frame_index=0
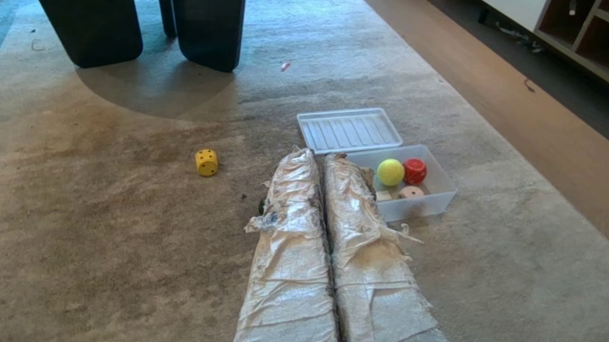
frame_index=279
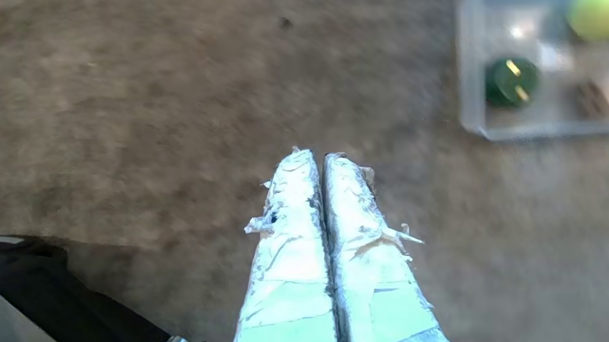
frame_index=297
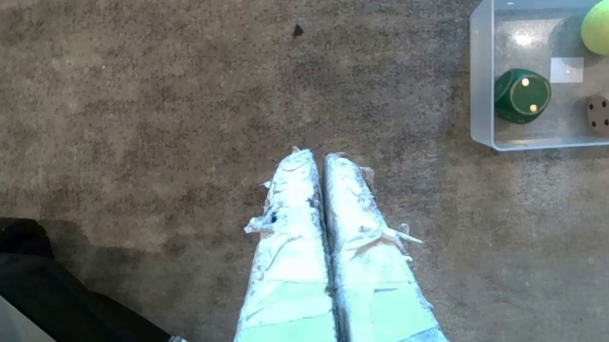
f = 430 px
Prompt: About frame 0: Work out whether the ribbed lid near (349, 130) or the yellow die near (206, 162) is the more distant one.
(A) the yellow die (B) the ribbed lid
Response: (B)

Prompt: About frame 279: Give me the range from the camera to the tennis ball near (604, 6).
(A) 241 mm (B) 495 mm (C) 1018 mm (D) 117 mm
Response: (B)

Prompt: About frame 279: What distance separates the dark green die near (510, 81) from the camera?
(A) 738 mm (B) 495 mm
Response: (B)

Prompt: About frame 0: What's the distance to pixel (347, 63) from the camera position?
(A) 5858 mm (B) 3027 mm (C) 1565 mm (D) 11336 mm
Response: (C)

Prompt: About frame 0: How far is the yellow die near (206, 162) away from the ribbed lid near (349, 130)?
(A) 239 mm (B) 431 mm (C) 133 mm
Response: (B)

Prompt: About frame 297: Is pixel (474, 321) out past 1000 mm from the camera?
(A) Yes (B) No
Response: (B)

